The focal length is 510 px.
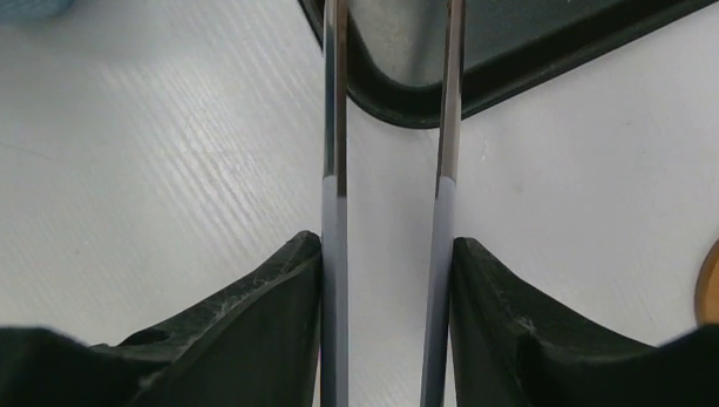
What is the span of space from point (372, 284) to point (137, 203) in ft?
0.360

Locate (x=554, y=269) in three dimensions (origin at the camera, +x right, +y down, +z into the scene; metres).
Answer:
(0.091, 0.031, 0.232)

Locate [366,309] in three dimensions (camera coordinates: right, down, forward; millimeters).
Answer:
(4, 49, 237)

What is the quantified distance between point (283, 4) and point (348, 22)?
28 mm

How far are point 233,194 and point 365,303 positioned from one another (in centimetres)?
7.7

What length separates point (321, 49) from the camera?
0.694 feet

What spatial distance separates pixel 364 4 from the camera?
0.208 meters

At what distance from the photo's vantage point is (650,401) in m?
0.030

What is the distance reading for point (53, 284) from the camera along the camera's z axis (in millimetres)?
237

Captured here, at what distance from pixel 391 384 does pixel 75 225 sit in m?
0.160

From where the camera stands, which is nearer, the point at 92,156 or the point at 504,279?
the point at 504,279

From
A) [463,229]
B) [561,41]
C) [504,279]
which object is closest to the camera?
[504,279]

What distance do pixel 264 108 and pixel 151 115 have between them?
0.157 feet

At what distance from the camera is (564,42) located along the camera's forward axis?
0.204m

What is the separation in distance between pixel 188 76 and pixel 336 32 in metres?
0.068

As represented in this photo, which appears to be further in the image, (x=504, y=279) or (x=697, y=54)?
(x=697, y=54)

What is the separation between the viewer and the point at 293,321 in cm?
8.5

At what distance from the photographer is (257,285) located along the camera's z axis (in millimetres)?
101

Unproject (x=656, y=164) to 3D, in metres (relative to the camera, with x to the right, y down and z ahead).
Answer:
(0.136, -0.018, 0.221)

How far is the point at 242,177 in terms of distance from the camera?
0.740ft

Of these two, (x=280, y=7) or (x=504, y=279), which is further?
(x=280, y=7)

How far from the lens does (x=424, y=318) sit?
0.781 ft

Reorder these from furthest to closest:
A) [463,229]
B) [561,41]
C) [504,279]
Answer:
[463,229], [561,41], [504,279]
